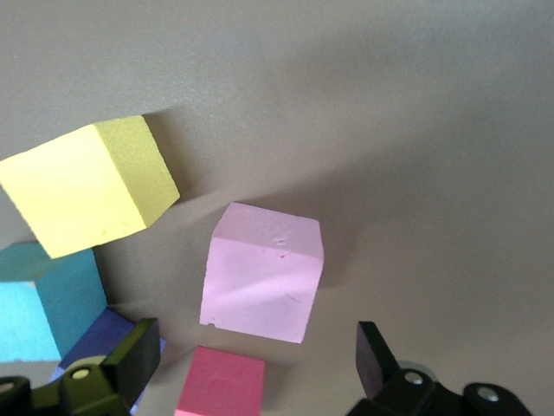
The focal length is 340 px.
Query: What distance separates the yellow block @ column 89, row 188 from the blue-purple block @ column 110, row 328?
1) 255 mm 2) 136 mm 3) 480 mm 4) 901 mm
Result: 2) 136 mm
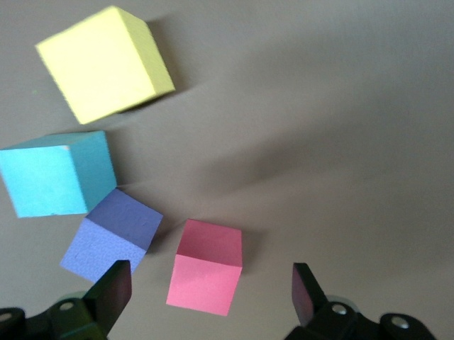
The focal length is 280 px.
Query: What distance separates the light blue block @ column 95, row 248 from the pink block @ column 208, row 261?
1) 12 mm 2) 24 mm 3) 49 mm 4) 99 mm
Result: 4) 99 mm
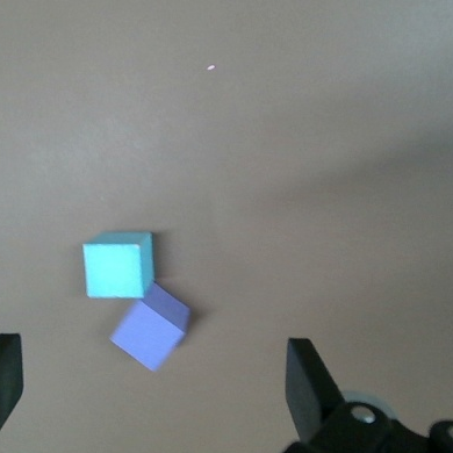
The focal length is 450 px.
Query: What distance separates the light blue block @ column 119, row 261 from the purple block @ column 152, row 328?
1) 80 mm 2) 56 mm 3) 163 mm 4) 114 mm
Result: 1) 80 mm
